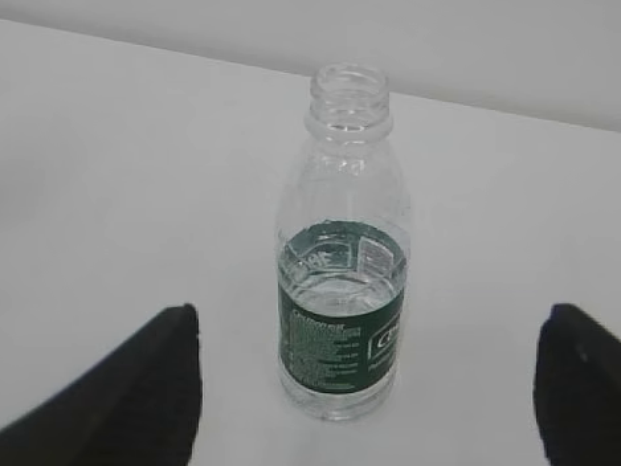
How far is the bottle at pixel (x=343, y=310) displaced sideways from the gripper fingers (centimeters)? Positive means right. -0.7
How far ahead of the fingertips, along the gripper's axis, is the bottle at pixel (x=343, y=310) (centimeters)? 12.7
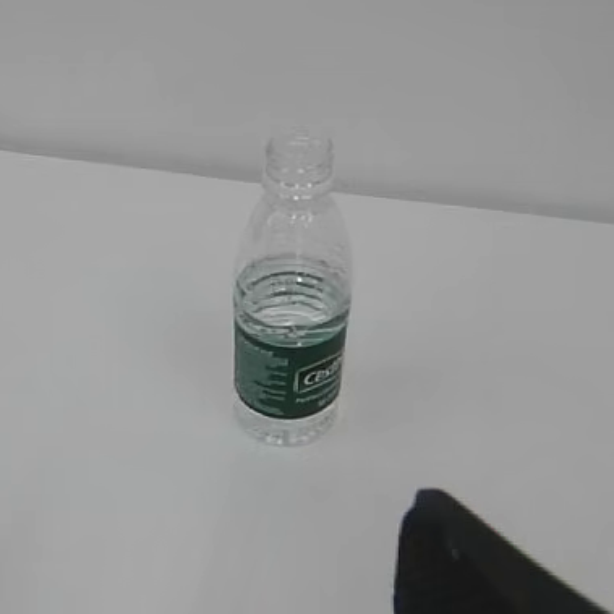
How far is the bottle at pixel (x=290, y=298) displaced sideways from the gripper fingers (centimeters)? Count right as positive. 5.3
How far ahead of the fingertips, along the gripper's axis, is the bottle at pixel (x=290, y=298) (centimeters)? 25.1
